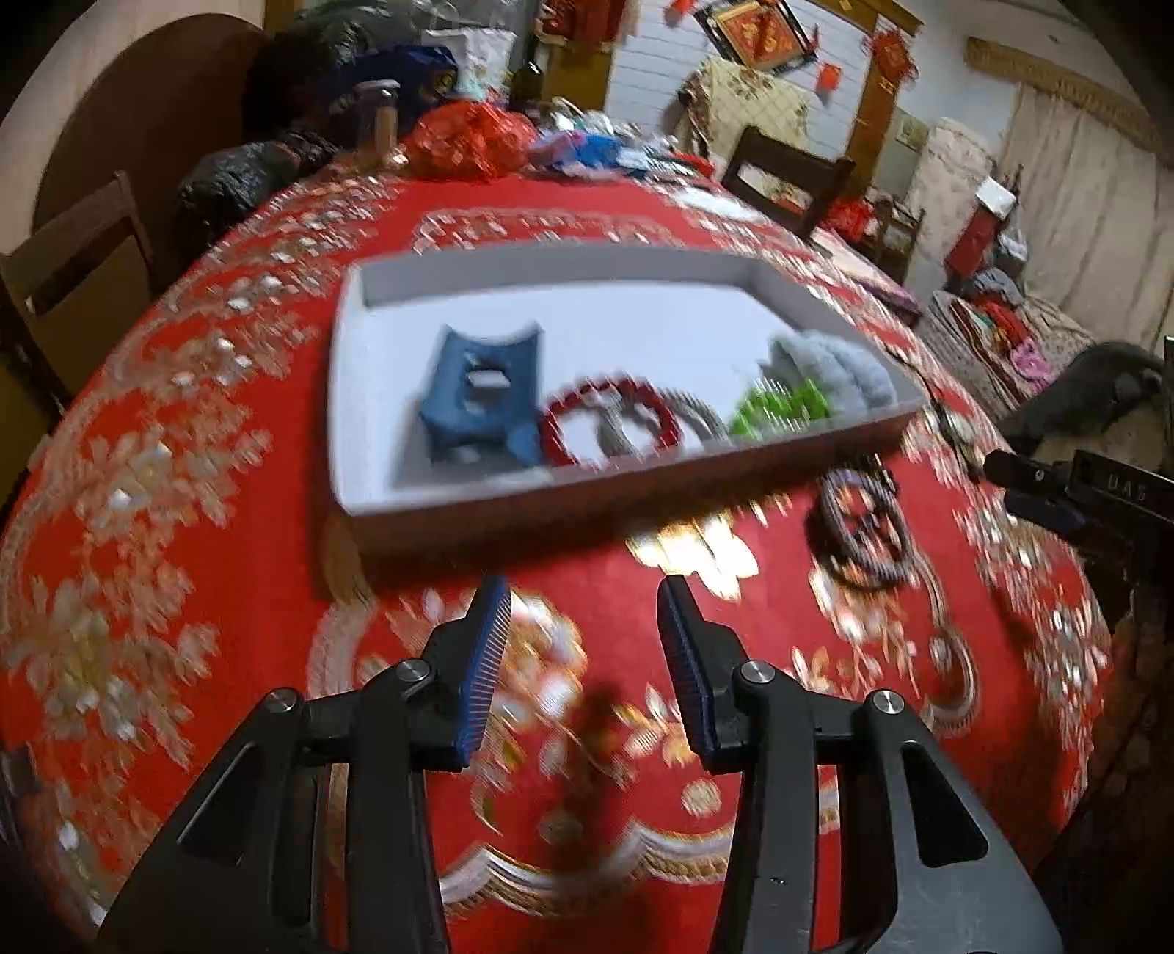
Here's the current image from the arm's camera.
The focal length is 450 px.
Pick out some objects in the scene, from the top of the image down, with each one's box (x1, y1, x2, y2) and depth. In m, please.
red plastic bag: [404, 101, 537, 180]; 0.527 m
dark wooden chair: [721, 126, 855, 241]; 0.593 m
red plastic bag: [823, 197, 873, 242]; 2.379 m
dark wooden chair: [865, 199, 925, 285]; 2.356 m
white box: [328, 243, 925, 553]; 0.305 m
light blue fuzzy cloth: [764, 327, 897, 416]; 0.219 m
blue plastic stand: [420, 328, 545, 466]; 0.170 m
red bead bracelet: [539, 376, 682, 466]; 0.207 m
green plastic hair clip: [729, 379, 830, 439]; 0.224 m
gray hair tie: [597, 390, 728, 458]; 0.223 m

